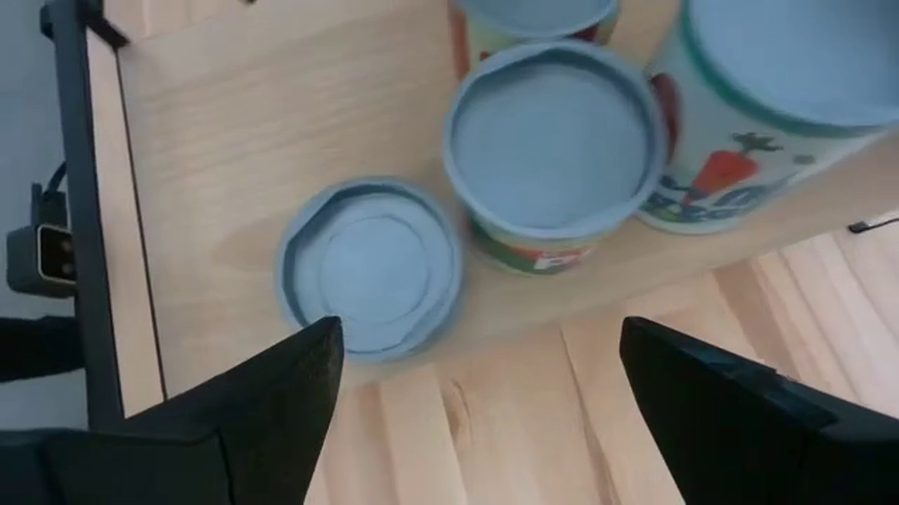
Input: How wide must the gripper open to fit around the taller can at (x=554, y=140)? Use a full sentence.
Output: A grasp on the taller can at (x=554, y=140) requires a jaw opening of about 6.4cm.
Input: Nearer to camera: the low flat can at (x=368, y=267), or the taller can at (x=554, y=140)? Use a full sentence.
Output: Between the taller can at (x=554, y=140) and the low flat can at (x=368, y=267), the nearer to the camera turns out to be the taller can.
